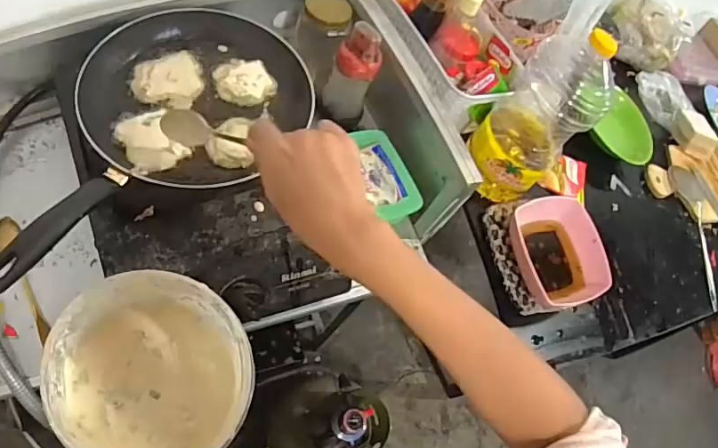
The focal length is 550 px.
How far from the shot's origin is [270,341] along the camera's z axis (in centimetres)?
119.1

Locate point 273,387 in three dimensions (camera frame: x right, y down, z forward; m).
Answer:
(-0.185, 0.366, 1.178)

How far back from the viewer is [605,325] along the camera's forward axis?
761mm

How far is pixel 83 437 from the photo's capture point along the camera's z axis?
1.376ft

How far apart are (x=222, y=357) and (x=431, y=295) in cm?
23.6

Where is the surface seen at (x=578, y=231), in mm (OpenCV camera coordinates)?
(327, -2, 759)

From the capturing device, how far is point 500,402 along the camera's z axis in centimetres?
34.4

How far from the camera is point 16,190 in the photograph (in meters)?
0.638

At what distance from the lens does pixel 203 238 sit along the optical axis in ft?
1.816

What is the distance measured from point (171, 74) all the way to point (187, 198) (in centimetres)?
15.4

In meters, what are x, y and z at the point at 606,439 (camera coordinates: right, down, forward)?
(0.178, 0.129, 0.324)

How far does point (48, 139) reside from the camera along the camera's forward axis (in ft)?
2.269

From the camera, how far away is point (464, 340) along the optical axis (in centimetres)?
35.2

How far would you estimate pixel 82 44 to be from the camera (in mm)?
595
